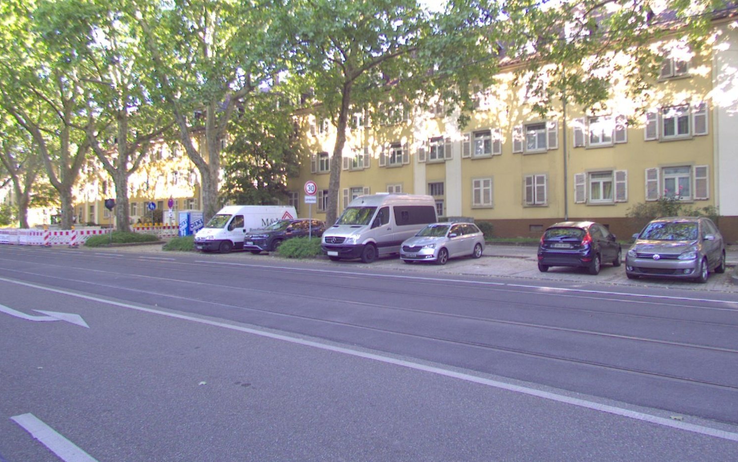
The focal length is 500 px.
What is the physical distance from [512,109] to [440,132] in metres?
4.94

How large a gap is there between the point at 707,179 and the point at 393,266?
52.5ft

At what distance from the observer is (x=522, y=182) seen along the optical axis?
28288 mm

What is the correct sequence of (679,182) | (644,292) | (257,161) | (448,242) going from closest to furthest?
(644,292)
(448,242)
(679,182)
(257,161)

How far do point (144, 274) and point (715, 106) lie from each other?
24.7 metres

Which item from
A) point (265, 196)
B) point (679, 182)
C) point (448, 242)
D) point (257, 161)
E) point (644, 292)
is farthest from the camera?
point (257, 161)

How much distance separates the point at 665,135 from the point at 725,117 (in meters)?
2.54

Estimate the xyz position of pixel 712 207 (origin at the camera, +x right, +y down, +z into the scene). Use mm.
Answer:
(15720, -1059, 22291)

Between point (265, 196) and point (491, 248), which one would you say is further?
point (265, 196)

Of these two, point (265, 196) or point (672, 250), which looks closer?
point (672, 250)

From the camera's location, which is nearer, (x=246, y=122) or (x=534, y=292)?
(x=534, y=292)

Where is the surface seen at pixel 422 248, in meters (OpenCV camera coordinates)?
(1.88, 0.58, 17.23)

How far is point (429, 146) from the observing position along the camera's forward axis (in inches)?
1278

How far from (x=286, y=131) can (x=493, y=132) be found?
1279 cm

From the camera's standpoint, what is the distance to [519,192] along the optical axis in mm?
28460

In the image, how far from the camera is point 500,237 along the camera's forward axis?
29.2 metres

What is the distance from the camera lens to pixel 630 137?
2459 centimetres

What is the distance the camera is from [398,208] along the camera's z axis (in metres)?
20.0

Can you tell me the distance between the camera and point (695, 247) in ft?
38.8

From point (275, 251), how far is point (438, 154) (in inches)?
579

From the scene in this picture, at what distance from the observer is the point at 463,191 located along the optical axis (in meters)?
30.8

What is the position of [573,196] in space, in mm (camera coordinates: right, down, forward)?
(11023, -1810, 26470)

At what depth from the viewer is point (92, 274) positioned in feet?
48.6
